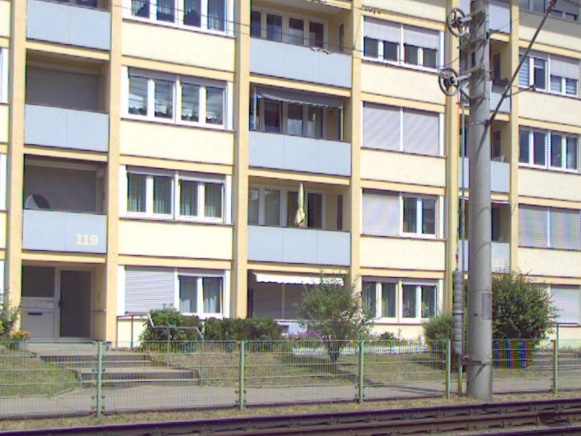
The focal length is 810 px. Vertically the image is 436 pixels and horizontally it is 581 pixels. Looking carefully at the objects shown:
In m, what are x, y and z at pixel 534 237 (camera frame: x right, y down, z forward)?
(8.57, 0.69, 28.61)

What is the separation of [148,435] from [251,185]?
52.3 feet

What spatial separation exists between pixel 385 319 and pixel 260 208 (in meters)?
5.16

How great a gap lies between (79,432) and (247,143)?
14.0 m

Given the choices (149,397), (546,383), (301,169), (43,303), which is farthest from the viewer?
(301,169)

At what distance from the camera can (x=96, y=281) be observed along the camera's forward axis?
2196 centimetres

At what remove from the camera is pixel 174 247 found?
885 inches

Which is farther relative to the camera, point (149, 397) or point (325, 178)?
point (325, 178)

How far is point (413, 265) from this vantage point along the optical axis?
26.1 m

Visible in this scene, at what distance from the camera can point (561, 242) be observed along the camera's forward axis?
2903 centimetres

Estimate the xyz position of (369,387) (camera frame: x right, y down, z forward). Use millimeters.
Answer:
(1483, 3073, 15036)

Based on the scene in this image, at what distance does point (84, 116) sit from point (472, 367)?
1196cm

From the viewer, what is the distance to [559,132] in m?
29.7

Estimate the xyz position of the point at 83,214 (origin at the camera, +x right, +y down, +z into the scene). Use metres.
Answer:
(-5.47, -0.08, 21.23)

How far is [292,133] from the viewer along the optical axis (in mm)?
24344

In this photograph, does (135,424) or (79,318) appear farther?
(79,318)

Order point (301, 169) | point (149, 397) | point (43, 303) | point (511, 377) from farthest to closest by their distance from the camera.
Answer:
1. point (301, 169)
2. point (43, 303)
3. point (511, 377)
4. point (149, 397)

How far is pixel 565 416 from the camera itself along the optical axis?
12.9m

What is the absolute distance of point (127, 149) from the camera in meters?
22.2

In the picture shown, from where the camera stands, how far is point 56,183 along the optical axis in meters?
22.1

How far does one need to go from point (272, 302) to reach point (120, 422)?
13866 mm

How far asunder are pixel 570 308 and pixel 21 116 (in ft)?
64.6
